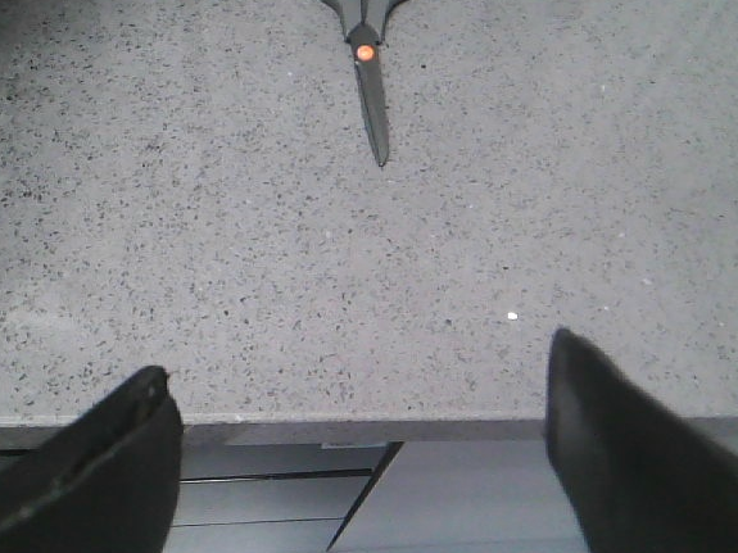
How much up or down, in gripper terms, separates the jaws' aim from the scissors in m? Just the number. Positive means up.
+0.068
